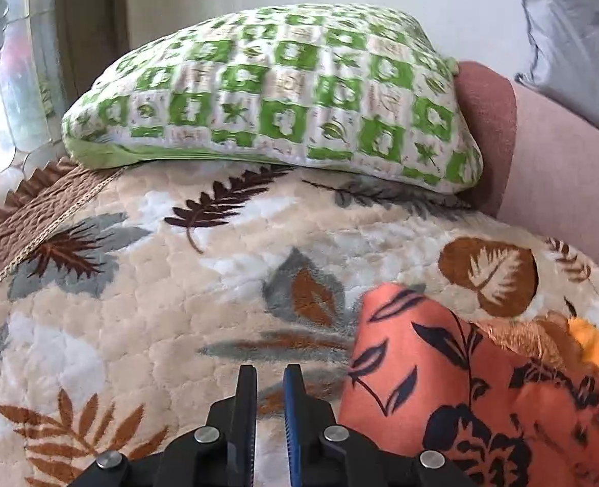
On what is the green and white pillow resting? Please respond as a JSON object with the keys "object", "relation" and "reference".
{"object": "green and white pillow", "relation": "on", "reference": "bedspread"}

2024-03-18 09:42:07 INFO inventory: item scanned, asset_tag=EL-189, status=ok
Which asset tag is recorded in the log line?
EL-189

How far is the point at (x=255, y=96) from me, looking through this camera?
28 cm

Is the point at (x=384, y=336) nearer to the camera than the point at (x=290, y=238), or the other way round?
the point at (x=384, y=336)

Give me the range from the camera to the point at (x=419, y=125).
27 cm

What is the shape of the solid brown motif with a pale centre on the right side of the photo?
Roughly heart-shaped

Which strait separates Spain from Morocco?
The Strait of Gibraltar

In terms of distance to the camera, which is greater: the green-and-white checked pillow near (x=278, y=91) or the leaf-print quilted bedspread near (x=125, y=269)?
the green-and-white checked pillow

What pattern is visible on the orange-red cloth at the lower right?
The cloth bears a pattern of dark flowers and leaves.

